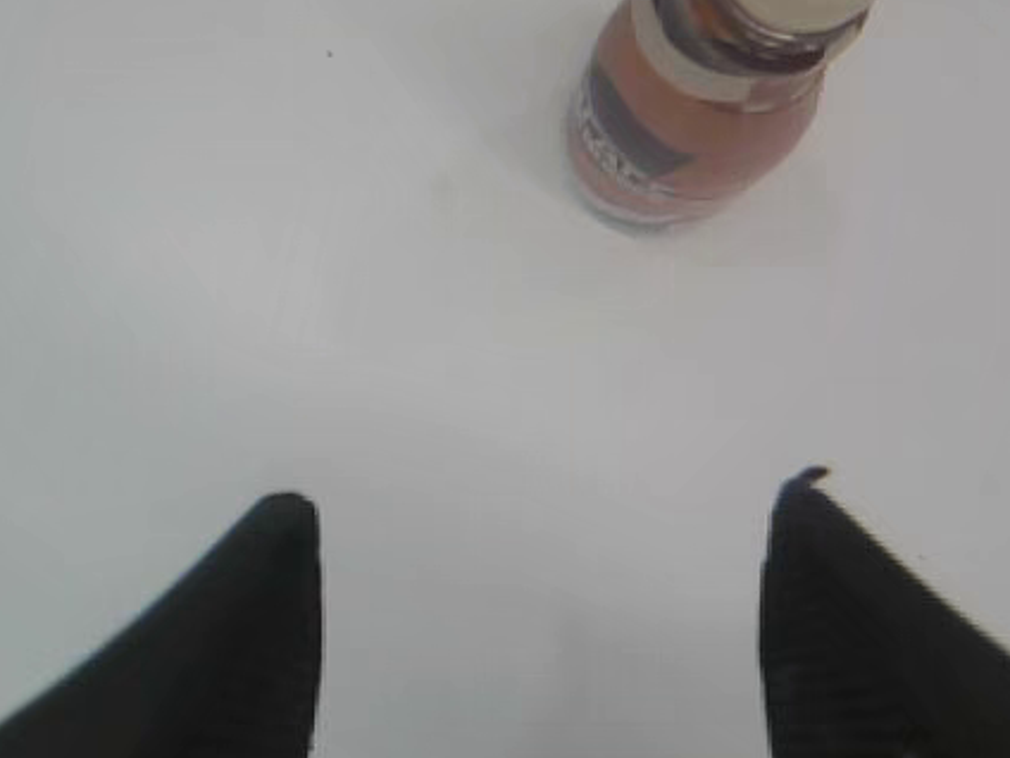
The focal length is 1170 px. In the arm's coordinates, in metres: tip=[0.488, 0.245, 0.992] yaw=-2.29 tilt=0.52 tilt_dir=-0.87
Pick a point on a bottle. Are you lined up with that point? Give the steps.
Bottle: at (703, 77)
Spot straight below the gripper: (464, 480)
Offset right in the picture: about 0.045 m
Offset up in the picture: about 0.090 m
Picture right, in the arm's axes = (cos(yaw), sin(yaw)) = (cos(-2.29), sin(-2.29)) = (-0.659, -0.752)
Picture up, in the arm's axes = (-sin(yaw), cos(yaw)) = (0.752, -0.659)
Move = offset right * picture right + offset up * picture up = 0.045 * (-0.659, -0.752) + 0.090 * (0.752, -0.659) = (0.038, -0.093) m
Target = tip + move = (0.488, 0.245) + (0.038, -0.093) = (0.526, 0.152) m
Length of the move = sqrt(0.038^2 + (-0.093)^2) = 0.100 m
Lined up (within 0.02 m)? 0.100 >= 0.02, so no
